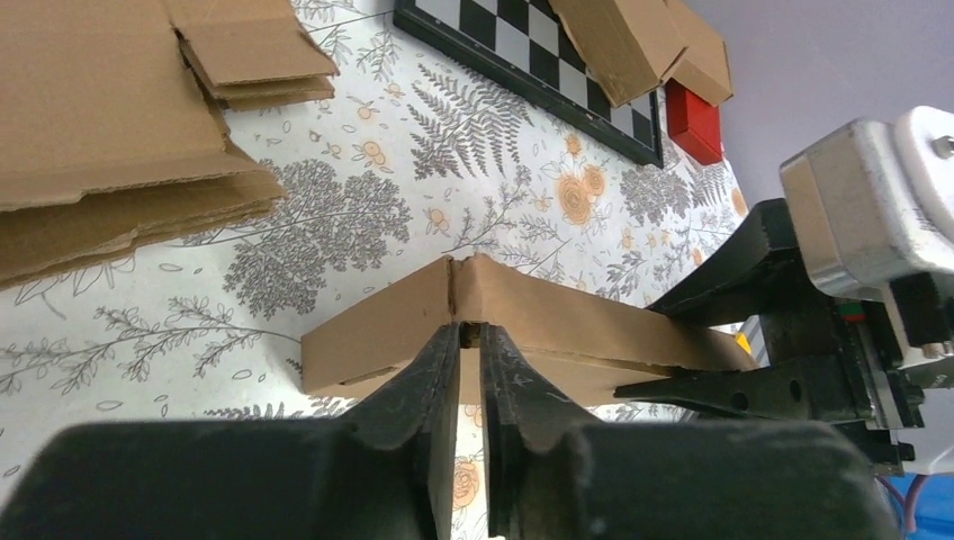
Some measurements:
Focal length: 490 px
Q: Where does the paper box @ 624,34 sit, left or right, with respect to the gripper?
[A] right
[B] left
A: A
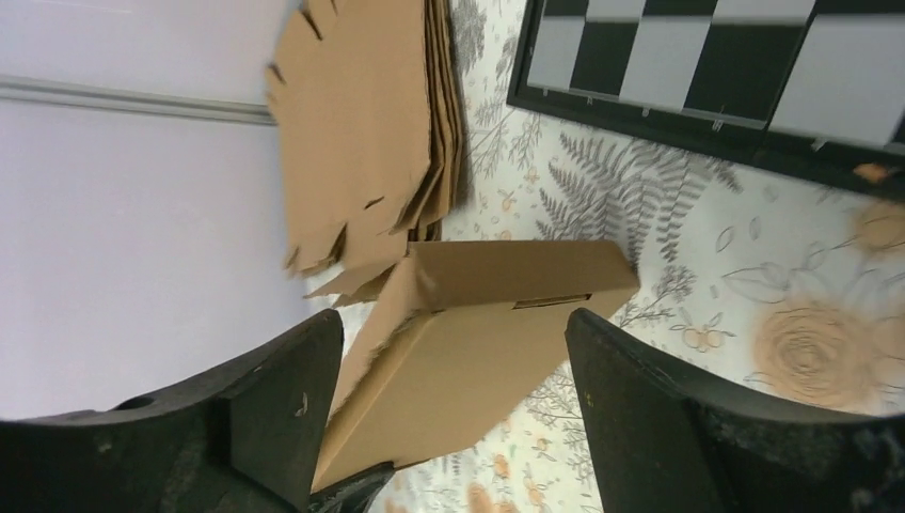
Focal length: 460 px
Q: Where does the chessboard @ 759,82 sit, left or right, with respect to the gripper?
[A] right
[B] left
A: A
